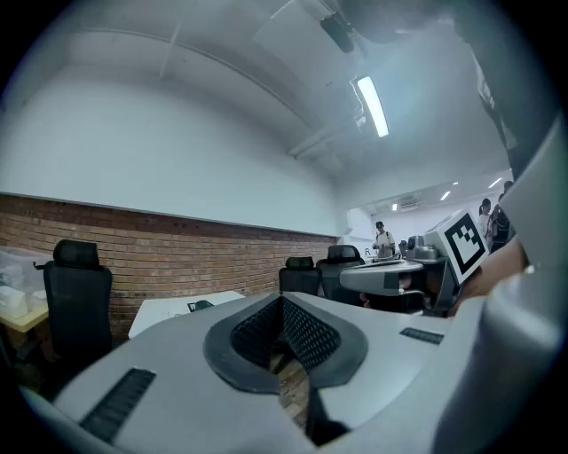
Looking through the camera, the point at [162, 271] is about 82 centimetres away.
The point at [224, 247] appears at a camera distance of 126 centimetres.
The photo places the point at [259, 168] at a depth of 157 centimetres.
